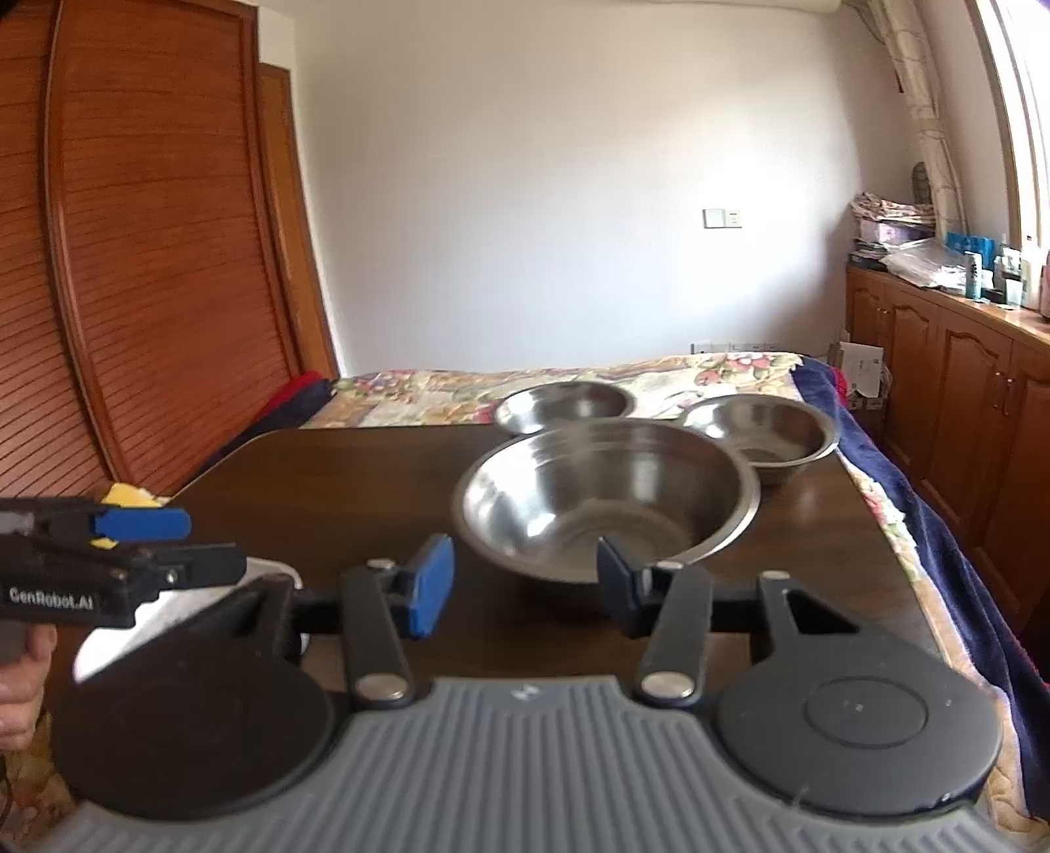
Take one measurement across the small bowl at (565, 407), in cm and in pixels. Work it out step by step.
Real size ≈ 12.1 cm
Opposite edges: (492, 417), (628, 392)
Apparent size = √((628 − 492)² + (417 − 392)²) = 138 px
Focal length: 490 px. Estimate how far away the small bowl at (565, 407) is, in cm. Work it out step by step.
Distance from the camera = focal length × real size ÷ apparent size = 490 × 12.1 ÷ 138 = 43.0 cm
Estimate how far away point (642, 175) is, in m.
1.742
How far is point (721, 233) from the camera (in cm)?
177.0
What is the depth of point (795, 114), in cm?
146.3
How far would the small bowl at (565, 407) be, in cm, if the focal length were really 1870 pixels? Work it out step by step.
Distance from the camera = focal length × real size ÷ apparent size = 1870 × 12.1 ÷ 138 = 164.0 cm
